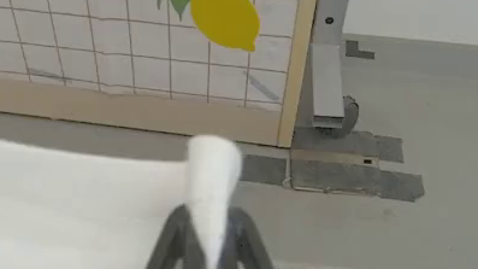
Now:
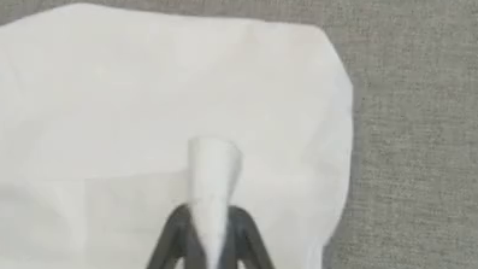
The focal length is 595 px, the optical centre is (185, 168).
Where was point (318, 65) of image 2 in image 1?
out of view
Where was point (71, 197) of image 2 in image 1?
out of view
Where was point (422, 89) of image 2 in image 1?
out of view
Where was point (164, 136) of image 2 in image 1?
out of view
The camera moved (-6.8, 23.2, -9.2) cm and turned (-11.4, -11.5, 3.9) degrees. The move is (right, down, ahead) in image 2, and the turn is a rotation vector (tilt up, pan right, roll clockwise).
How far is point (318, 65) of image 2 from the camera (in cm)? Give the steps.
Same point in image 1: out of view, so can't triangulate
Depth by eye ~ 21.0 cm
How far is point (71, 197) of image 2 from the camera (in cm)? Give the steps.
Same point in image 1: out of view, so can't triangulate
Depth by eye ~ 17.9 cm
